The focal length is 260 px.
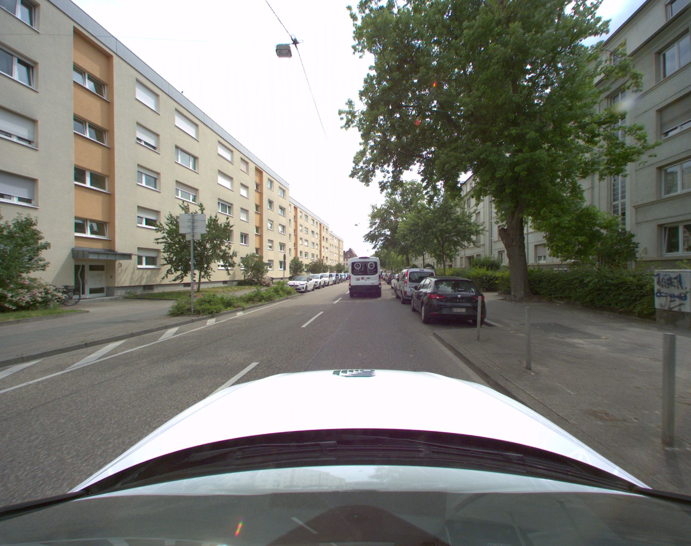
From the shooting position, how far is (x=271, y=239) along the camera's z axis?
118 feet

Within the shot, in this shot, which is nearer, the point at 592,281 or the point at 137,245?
the point at 592,281

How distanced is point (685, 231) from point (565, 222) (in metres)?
9.21

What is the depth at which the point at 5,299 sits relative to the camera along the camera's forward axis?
31.6 feet

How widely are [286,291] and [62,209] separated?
12.3m

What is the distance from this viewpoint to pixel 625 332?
19.2 ft

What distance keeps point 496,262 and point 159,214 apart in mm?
29643

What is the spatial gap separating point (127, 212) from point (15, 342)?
13445mm

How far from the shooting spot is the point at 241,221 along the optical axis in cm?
2886

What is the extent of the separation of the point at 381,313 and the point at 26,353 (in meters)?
8.61

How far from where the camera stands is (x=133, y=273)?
1683 cm

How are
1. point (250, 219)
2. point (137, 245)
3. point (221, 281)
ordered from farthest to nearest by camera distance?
point (250, 219) → point (221, 281) → point (137, 245)

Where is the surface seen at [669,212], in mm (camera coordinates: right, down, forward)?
(16138, -2954, 13098)

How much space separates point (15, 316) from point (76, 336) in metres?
4.83

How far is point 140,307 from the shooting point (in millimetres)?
12101

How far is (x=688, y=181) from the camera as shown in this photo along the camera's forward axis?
12799mm

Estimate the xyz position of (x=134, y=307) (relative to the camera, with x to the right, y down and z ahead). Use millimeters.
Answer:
(-9982, 1658, 11963)

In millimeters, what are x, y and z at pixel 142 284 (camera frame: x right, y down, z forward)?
(-14025, 890, 17456)

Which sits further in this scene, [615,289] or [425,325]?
[615,289]

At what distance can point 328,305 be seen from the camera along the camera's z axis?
12.1 metres

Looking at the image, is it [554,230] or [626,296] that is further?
[554,230]

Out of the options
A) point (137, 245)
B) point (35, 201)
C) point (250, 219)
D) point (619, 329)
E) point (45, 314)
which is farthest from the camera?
point (250, 219)

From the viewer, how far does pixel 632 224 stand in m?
15.1
